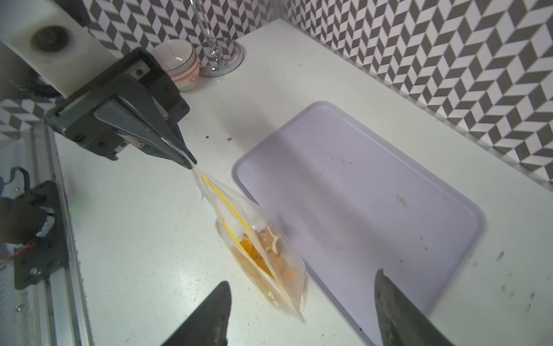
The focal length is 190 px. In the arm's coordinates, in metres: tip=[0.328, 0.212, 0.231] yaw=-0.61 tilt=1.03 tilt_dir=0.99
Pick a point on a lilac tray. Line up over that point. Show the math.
Lilac tray: pixel (365, 213)
Going straight down, the gripper lands at: (291, 302)
Gap right in the image ~ 0.131 m
Gap up in the image ~ 0.125 m
Image right, in the arm's axes = (cos(yaw), sin(yaw)) = (cos(-0.61), sin(-0.61)) = (0.820, -0.573)
Image up, in the arm's axes = (-sin(yaw), cos(yaw)) = (0.573, 0.820)
Move = gap right * image right + gap up * image up = 0.131 * (0.820, -0.573) + 0.125 * (0.573, 0.820) = (0.179, 0.027) m
Goal = tip + move = (0.328, 0.212) + (0.179, 0.027) = (0.507, 0.239) m
Distance to move = sqrt(0.179**2 + 0.027**2) = 0.181 m
Already lined up (within 0.02 m)? 0.181 >= 0.02, so no
